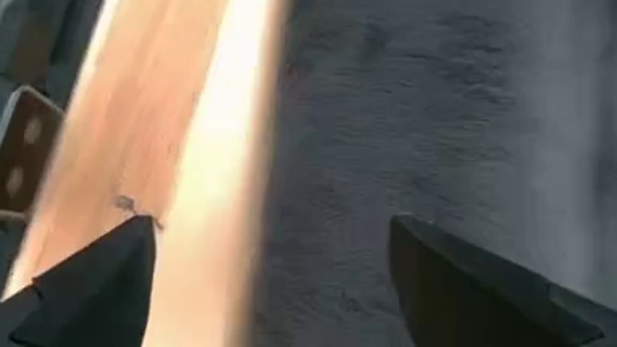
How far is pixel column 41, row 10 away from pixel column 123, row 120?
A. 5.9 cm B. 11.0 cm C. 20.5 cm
A.
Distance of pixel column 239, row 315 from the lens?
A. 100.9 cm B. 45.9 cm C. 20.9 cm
C.
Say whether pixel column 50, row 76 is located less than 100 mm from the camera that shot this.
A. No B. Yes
A.
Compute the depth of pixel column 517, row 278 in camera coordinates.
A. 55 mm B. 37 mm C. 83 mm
C.
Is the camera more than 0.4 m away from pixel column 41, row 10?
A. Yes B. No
B.
